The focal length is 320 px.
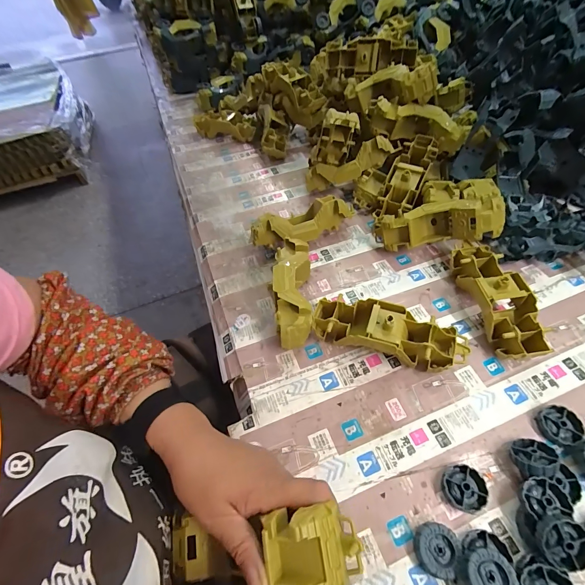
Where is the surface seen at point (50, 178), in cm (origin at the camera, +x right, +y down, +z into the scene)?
(-157.5, -73.9, 205.4)

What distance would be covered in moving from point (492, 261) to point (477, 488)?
0.276m

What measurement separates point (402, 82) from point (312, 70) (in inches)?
11.48

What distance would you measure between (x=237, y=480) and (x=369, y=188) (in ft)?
1.615

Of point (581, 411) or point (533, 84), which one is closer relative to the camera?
point (581, 411)

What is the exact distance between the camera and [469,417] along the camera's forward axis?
35.0 centimetres

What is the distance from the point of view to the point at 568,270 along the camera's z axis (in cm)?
45.5

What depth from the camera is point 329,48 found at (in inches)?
24.00

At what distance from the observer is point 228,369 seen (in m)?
0.414

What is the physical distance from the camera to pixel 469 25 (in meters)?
0.753

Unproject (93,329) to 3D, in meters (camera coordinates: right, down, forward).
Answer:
(-0.201, 0.038, 0.319)

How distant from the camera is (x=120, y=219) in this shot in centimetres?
187.6

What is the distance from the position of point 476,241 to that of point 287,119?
1.683ft

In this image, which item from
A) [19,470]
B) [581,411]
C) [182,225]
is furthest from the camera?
[182,225]

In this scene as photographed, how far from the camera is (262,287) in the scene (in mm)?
483

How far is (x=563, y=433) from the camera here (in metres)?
0.328

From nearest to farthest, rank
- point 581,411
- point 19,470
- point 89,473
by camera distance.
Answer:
point 19,470 < point 89,473 < point 581,411

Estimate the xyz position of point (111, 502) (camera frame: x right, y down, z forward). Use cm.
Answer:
(-14.9, 17.3, 26.0)

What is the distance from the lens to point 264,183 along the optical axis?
678mm

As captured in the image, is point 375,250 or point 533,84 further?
point 533,84

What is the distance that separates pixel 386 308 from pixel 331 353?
89mm

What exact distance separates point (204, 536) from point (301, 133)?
2.692 ft

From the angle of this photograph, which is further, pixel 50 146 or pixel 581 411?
pixel 50 146
